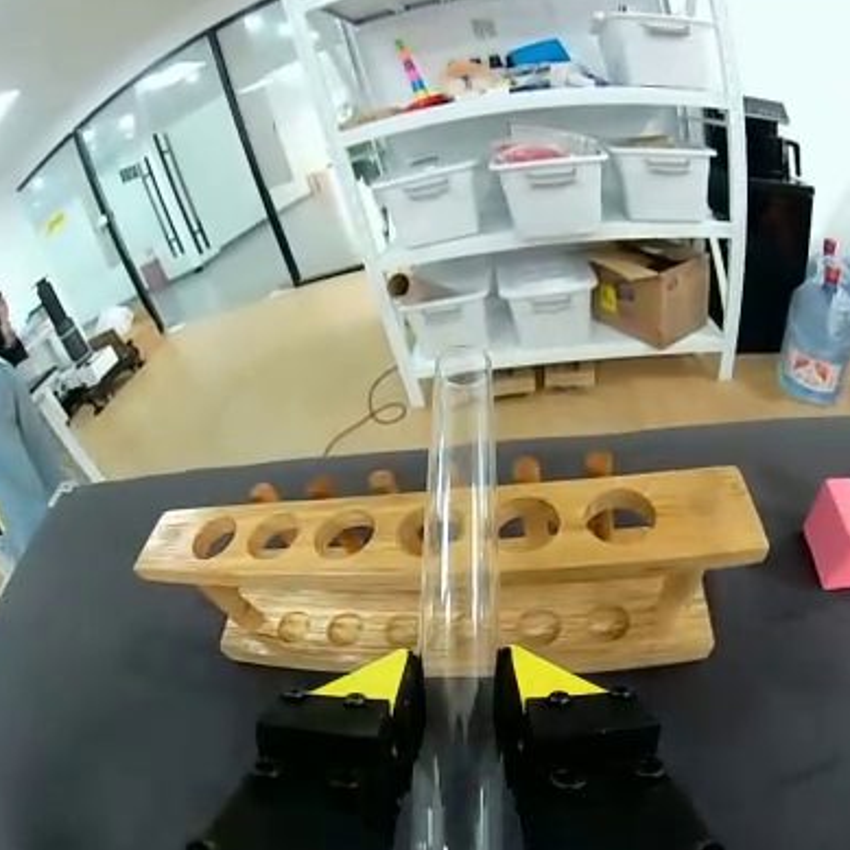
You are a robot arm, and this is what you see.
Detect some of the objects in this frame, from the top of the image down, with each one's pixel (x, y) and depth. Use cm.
- white plastic storage bin: [658, 182], 98.7 cm
- white plastic storage bin: [551, 197], 100.8 cm
- white plastic storage bin: [433, 204], 111.7 cm
- white metal shelf: [497, 237], 117.3 cm
- brown cardboard box: [656, 293], 122.4 cm
- white plastic storage bin: [549, 298], 131.8 cm
- white plastic storage bin: [438, 322], 142.1 cm
- white metal shelf: [505, 350], 148.0 cm
- wooden test tube rack: [599, 573], 12.8 cm

